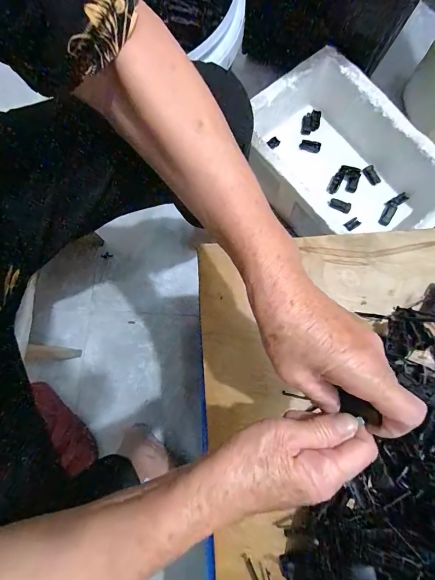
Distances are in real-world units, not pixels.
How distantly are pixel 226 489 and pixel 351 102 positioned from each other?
0.752 meters

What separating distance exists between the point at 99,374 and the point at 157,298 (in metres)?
0.207

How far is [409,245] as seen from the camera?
37.6cm

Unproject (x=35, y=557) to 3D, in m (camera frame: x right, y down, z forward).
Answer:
(-0.109, 0.161, 0.184)

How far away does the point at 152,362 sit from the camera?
0.676 metres

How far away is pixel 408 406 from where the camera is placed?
18.6 cm

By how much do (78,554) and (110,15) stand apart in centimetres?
32.8

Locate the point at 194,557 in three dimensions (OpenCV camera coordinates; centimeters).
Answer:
(-4.8, 55.5, 63.3)

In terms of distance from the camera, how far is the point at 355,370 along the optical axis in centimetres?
18.7

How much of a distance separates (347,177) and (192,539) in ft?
2.390

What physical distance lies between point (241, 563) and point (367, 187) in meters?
0.713

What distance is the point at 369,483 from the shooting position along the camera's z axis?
0.296 m

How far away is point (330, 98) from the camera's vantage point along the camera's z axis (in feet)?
2.229

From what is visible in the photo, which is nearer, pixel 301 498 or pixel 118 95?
pixel 301 498

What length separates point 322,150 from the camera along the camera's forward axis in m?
0.721

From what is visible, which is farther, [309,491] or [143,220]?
[143,220]

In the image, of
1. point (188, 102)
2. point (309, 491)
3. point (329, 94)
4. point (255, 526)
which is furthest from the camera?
point (329, 94)

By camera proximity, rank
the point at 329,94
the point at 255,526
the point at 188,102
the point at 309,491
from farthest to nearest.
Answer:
the point at 329,94, the point at 255,526, the point at 188,102, the point at 309,491

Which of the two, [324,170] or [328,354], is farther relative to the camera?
[324,170]

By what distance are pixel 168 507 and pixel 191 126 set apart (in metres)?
0.247

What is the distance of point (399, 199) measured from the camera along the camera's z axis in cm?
69.0

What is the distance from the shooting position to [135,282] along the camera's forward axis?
2.335 ft

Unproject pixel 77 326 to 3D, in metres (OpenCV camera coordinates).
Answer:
(-0.316, 0.083, 0.691)
